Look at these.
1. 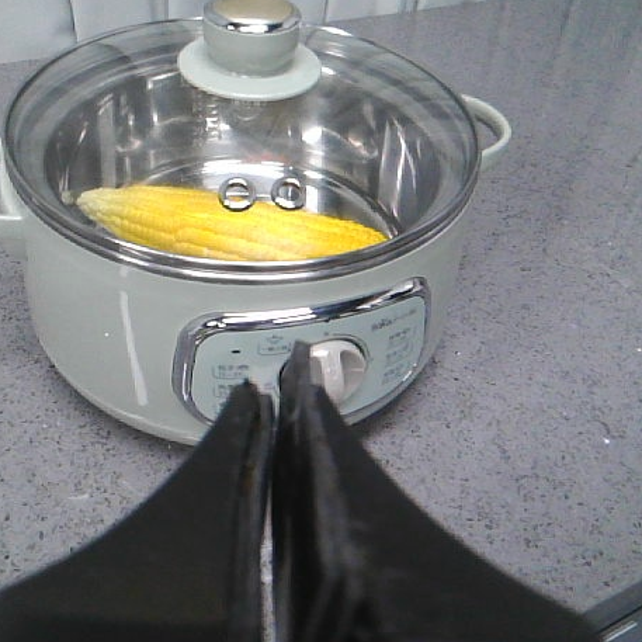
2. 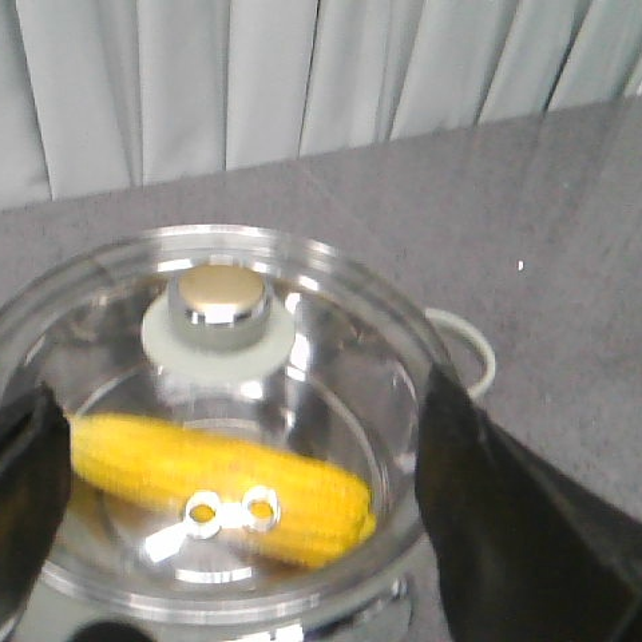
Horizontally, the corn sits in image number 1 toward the left.
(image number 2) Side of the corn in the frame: left.
